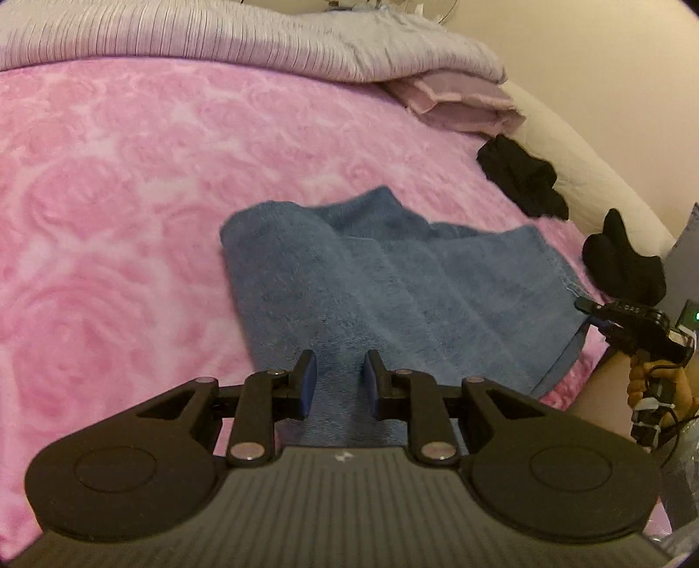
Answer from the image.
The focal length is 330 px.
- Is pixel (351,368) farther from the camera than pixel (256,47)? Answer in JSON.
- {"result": false}
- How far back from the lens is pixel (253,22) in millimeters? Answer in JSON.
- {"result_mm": 563}
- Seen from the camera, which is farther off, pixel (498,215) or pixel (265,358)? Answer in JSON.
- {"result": "pixel (498,215)"}
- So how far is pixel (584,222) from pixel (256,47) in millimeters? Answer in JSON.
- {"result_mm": 1081}
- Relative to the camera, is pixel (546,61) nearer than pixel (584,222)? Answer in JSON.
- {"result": false}
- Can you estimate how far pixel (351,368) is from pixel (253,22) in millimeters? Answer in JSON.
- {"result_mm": 794}
